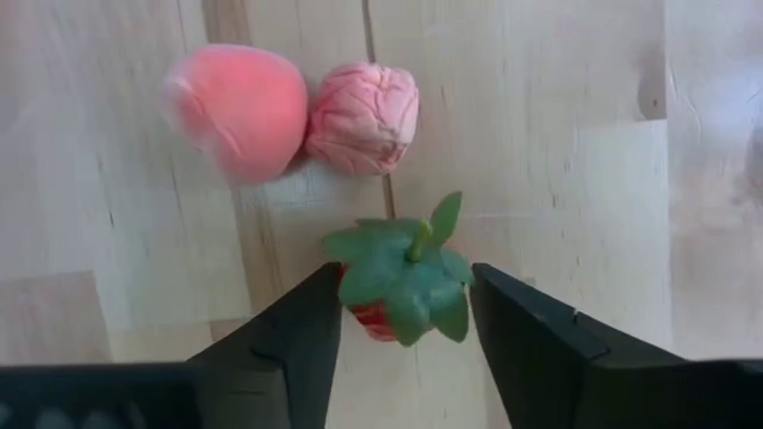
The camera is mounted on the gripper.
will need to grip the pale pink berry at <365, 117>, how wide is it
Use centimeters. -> ~2.5 centimeters
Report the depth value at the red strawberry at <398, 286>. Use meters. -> ~0.099 meters
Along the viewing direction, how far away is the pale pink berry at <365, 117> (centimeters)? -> ~8.8 centimeters
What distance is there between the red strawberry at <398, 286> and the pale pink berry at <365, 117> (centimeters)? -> ~4.2 centimeters
